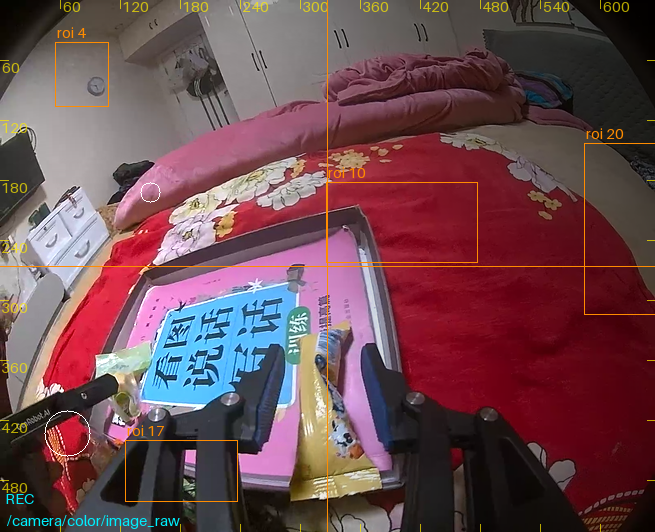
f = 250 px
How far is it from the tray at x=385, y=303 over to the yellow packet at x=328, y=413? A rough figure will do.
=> About 8 centimeters.
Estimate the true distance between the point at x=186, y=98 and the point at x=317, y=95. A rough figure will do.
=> About 177 centimeters.
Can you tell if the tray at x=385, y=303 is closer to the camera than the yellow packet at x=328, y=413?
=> Nope.
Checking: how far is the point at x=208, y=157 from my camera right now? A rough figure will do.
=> About 52 centimeters.
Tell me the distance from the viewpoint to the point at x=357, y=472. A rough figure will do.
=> About 9 centimeters.
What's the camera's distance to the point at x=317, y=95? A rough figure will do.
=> About 190 centimeters.
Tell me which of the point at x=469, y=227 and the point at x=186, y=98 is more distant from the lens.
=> The point at x=186, y=98.
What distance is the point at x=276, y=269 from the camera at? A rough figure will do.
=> About 25 centimeters.
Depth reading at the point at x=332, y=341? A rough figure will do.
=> About 15 centimeters.
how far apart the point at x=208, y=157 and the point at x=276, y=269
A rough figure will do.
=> About 48 centimeters.
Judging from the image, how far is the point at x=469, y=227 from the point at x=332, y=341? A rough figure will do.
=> About 16 centimeters.
